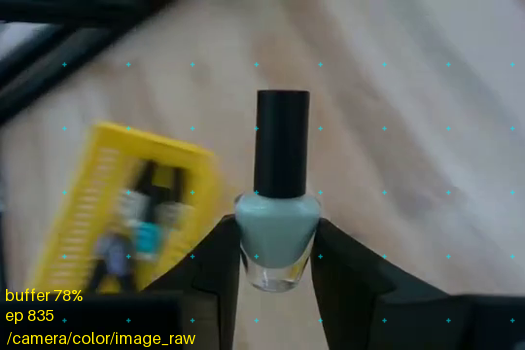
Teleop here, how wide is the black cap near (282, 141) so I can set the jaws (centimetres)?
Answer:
1.5
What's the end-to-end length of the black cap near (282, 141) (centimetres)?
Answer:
3.0
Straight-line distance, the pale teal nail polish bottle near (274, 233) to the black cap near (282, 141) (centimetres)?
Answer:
2.7
